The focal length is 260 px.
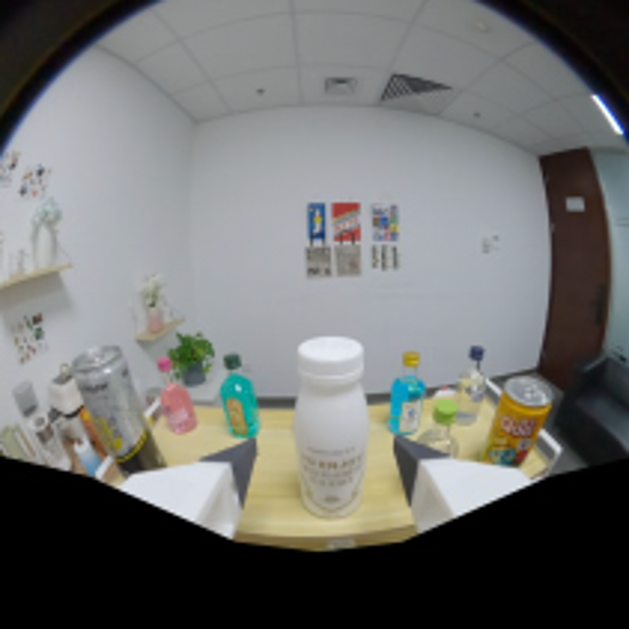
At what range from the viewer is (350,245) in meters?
1.902

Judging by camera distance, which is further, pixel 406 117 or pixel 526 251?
pixel 526 251

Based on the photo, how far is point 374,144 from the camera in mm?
1710

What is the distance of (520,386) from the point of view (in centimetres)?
16.9

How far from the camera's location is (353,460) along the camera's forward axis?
0.491 ft

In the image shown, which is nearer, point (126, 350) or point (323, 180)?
point (126, 350)

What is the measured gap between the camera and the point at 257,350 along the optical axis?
82.47 inches

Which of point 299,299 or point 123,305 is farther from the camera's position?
point 299,299

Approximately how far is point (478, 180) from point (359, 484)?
251.4cm

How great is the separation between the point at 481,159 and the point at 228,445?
269.7 cm

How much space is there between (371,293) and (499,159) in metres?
1.953

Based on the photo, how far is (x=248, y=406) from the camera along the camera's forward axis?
10.67 inches

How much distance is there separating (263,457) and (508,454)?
246 mm

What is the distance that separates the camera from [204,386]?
4.495ft

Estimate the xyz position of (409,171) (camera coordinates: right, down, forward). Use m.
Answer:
(0.756, -1.150, 1.756)

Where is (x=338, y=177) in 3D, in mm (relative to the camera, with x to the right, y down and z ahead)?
(177, -1043, 1781)

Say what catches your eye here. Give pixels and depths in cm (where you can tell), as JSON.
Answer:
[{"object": "pink bottle", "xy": [177, 409], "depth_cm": 26.9}, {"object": "small green-capped bottle", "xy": [445, 418], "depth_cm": 15.7}, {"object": "wooden table", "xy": [269, 511], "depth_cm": 17.4}, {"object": "yellow can", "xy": [520, 418], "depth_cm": 14.8}, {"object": "white milk-like bottle", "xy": [329, 427], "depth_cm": 14.3}, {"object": "dark chair", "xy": [603, 406]}]

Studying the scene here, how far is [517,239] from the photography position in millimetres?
1855
